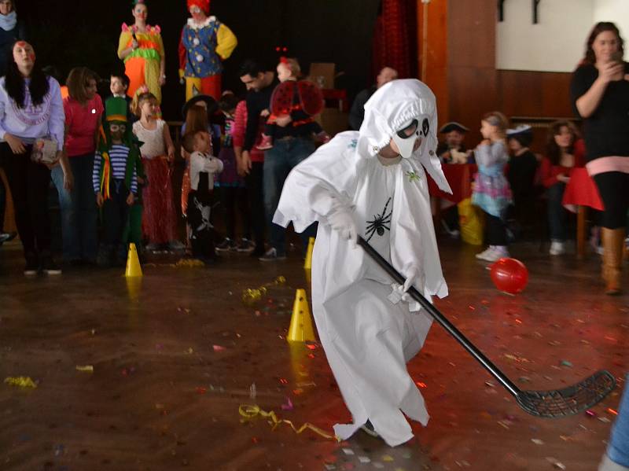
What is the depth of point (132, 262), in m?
6.094
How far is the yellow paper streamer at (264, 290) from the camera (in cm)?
524.6
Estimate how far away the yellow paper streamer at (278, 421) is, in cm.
298.4
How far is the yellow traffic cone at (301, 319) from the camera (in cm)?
413.3
